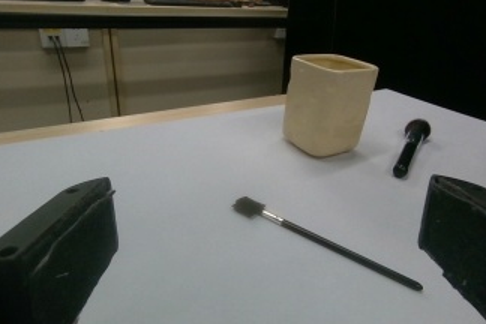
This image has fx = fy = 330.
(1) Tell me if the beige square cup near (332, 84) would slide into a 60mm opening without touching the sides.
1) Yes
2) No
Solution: 2)
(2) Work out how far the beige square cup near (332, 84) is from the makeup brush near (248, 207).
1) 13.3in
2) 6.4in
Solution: 2)
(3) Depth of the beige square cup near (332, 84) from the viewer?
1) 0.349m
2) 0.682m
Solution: 1)
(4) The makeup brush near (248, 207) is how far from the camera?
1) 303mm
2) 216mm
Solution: 1)
